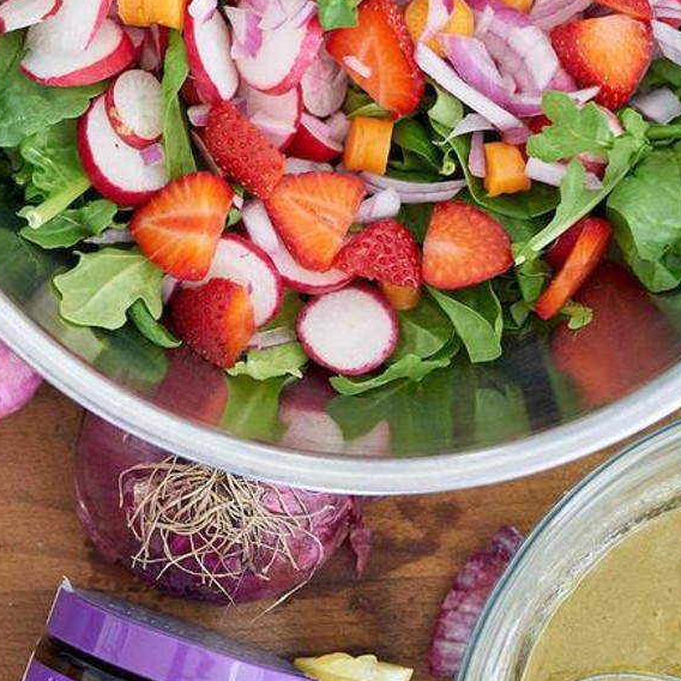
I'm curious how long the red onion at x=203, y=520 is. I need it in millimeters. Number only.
75

